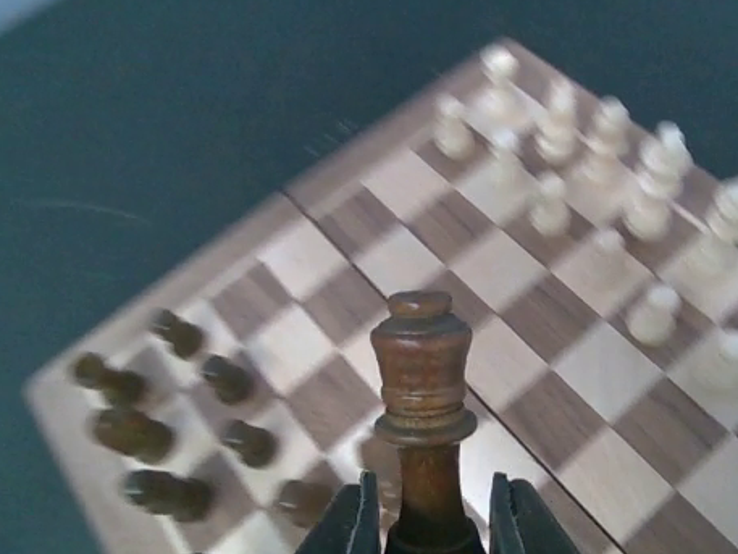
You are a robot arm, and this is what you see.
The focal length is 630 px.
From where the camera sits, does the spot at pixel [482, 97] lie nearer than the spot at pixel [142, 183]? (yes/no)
yes
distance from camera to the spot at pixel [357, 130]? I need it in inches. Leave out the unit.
13.7
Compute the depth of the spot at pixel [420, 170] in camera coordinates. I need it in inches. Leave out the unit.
11.7
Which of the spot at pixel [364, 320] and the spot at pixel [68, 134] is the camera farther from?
spot at pixel [68, 134]
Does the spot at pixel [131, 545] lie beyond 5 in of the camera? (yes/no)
yes
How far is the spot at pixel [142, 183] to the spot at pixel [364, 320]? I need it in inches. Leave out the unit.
6.7
